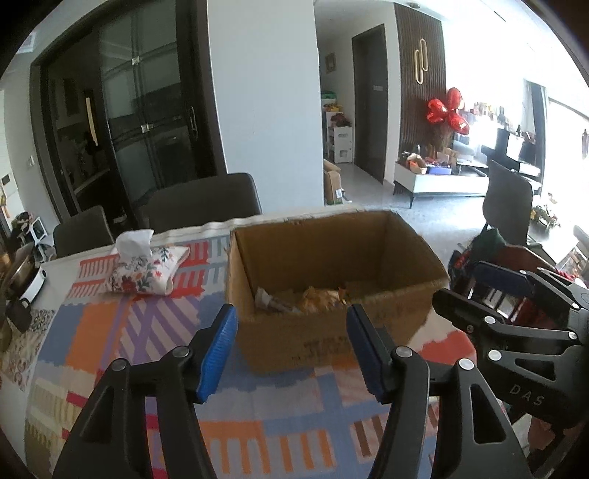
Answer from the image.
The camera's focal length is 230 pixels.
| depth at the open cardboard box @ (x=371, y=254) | 34.9 centimetres |
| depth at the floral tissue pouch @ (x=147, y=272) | 37.8 centimetres |
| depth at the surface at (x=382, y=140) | 244.4 centimetres |
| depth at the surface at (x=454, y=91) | 152.6 centimetres |
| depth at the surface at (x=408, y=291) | 18.9 centimetres |
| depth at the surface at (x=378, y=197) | 230.8 centimetres |
